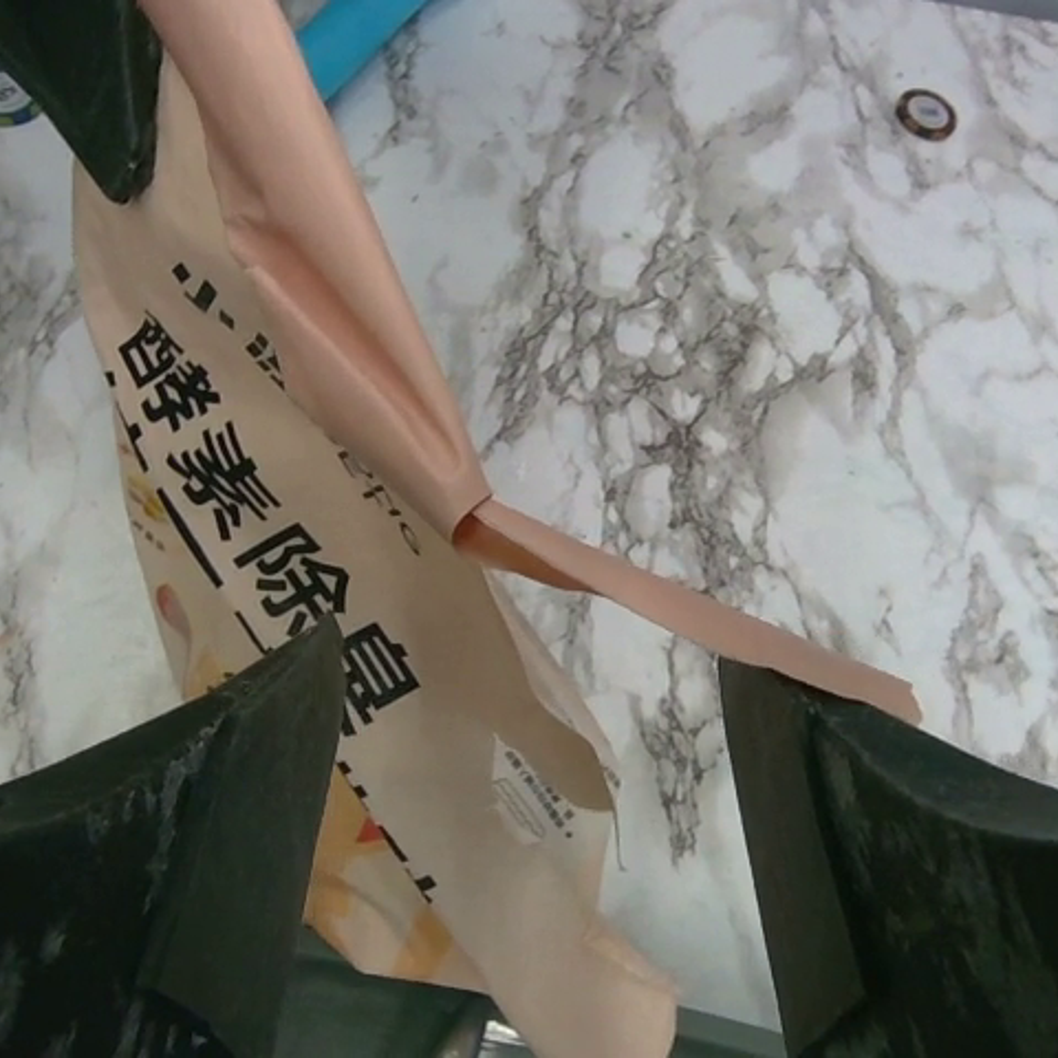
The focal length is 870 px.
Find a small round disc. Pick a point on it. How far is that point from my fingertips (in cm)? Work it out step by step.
Where the fingertips would meet: at (530, 648), depth ≈ 14.9 cm
Small round disc: at (929, 111), depth ≈ 54.6 cm
Forward = object depth - fingertip depth = 54.6 - 14.9 = 39.7 cm
Right of the fingertips ≈ 23.8 cm
Down from the fingertips ≈ -28.9 cm
Straight-line distance = sqrt(forward^2 + right^2 + down^2) = sqrt(39.7^2 + 23.8^2 + (-28.9)^2) = 54.6 cm
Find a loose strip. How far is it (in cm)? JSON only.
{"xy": [693, 618], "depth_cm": 12.2}
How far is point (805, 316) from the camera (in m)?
0.47
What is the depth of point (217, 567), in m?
0.20
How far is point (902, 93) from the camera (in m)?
0.55
